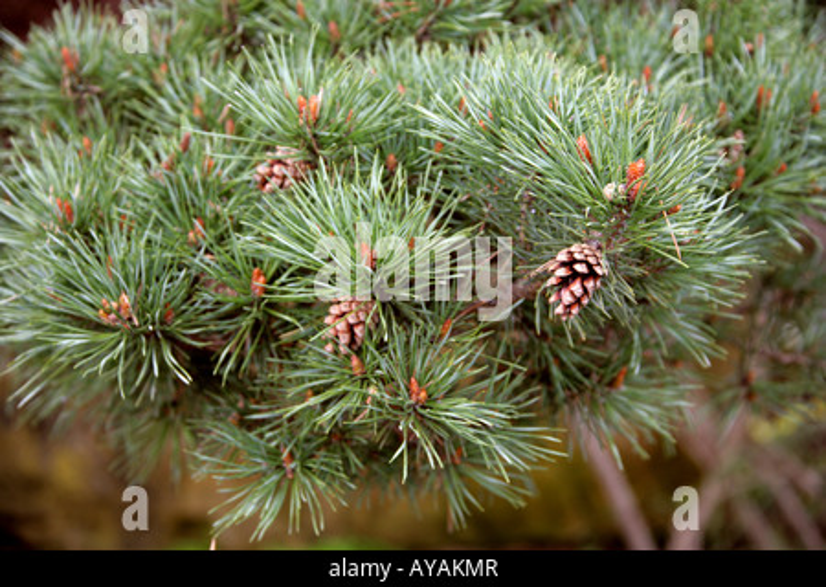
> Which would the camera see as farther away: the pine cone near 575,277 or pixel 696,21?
pixel 696,21
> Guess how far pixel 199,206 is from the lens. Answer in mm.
716 mm
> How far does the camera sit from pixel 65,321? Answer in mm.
699 mm
